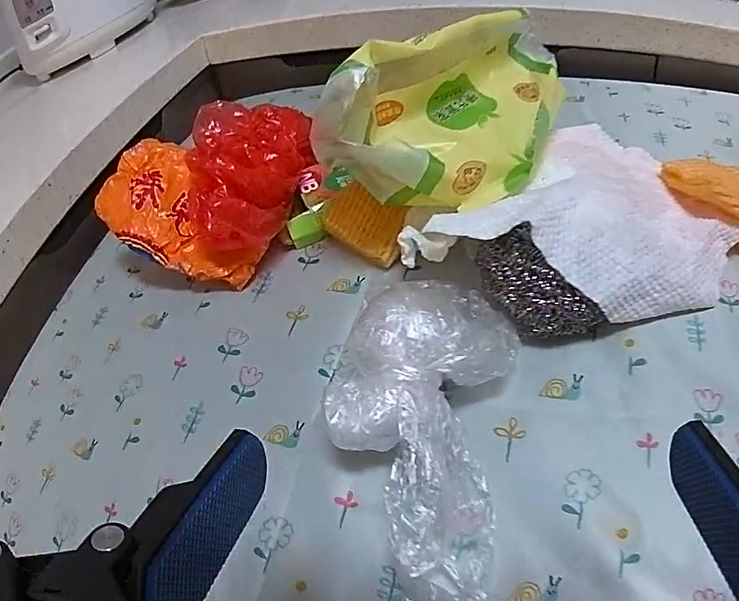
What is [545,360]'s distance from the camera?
23.4 cm

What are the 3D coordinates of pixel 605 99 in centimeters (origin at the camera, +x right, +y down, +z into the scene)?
(20.5, -18.1, 38.5)

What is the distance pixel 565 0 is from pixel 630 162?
23.9 cm

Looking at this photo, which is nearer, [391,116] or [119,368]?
[391,116]

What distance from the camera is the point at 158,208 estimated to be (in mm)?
312

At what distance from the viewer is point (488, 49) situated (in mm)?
278

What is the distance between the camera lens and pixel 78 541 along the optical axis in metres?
0.217

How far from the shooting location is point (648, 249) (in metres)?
0.218

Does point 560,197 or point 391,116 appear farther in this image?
point 391,116

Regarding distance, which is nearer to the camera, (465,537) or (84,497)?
(465,537)

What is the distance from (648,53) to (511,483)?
0.436 metres

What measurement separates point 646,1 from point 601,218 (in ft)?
1.160

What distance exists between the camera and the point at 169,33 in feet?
1.835

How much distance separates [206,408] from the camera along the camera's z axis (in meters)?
0.259

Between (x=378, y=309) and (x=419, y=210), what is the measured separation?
0.302 feet

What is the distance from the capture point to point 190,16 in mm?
593

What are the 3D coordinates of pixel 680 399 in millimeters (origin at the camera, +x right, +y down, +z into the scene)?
(144, 48, 200)

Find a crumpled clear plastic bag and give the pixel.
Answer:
(417,405)
